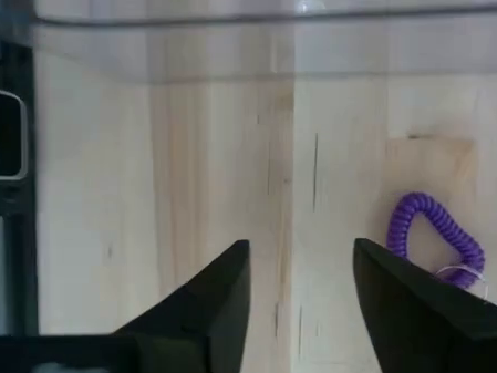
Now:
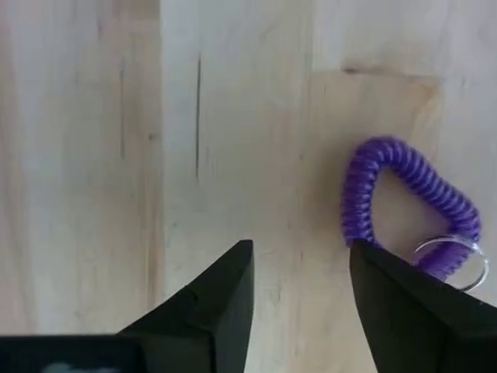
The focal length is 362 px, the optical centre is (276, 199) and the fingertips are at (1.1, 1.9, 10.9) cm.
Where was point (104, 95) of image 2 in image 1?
[258, 156]
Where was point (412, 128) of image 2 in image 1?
[455, 175]
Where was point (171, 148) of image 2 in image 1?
[297, 188]
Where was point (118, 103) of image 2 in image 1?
[267, 160]
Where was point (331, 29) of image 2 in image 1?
[399, 111]
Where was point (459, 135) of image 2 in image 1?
[490, 178]
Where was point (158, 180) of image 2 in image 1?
[289, 209]
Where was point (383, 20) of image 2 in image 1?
[433, 104]
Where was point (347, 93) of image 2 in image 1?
[410, 152]
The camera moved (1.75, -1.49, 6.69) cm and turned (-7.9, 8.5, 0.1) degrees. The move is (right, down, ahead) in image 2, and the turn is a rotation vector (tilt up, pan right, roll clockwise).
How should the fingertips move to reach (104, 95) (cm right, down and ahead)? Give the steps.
Match in image 1: (258, 156)
Lens distortion: small
Corrected for the turn = (258, 156) rotated by (7.9, -8.5, -0.1) degrees = (202, 103)
Disparity in x = 202 - 104 = 98 px
Pixels from centre = 202 - 276 = -74 px
Depth = (focal length * move right - pixels from centre * move ahead) / disparity = (362 * 1.75 - (-74) * 6.69) / 98 = (633.5 - (-495.06)) / 98 = 1128.56 / 98 = 11.5 cm
Right of the camera = (x - centre x) * depth / focal length = (104 - 276) * 11.5 / 362 = -5.5 cm
Down from the camera = (y - centre y) * depth / focal length = (95 - 199) * 11.5 / 362 = -3.3 cm
From the fingertips = (right, down, depth) - fingertips = (-5.5, -3.3, 11.5) - (1.1, 1.9, 10.9) = (-6.6, -5.2, 0.6) cm
Would closing now pinch that exact spot? no
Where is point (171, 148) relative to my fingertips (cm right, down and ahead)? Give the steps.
Match in image 1: (297, 188)
Lens distortion: small
Corrected for the turn = (297, 188) rotated by (7.9, -8.5, -0.1) degrees = (243, 137)
Disparity in x = 243 - 171 = 72 px
Pixels from centre = 243 - 276 = -33 px
Depth = (focal length * move right - pixels from centre * move ahead) / disparity = (362 * 1.75 - (-33) * 6.69) / 72 = (633.5 - (-220.77)) / 72 = 854.27 / 72 = 11.9 cm
Right of the camera = (x - centre x) * depth / focal length = (171 - 276) * 11.9 / 362 = -3.5 cm
Down from the camera = (y - centre y) * depth / focal length = (148 - 199) * 11.9 / 362 = -1.7 cm
From the fingertips = (right, down, depth) - fingertips = (-3.5, -1.7, 11.9) - (1.1, 1.9, 10.9) = (-4.6, -3.6, 1.0) cm
Would closing now pinch that exact spot? no
